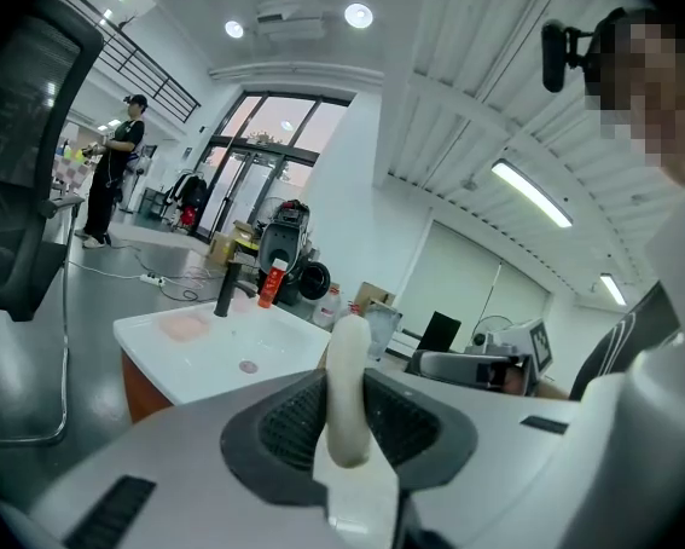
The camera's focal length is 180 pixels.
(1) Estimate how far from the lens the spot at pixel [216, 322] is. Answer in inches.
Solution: 18.4 inches.
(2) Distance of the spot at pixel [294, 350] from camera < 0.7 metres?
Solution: Yes.
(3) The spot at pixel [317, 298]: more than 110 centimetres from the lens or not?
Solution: Yes.
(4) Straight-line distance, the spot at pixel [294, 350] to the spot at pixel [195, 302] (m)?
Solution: 1.373 metres.
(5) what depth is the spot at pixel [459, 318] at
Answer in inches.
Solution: 120.4 inches.
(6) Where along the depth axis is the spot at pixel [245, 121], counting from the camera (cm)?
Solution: 358.9 centimetres.
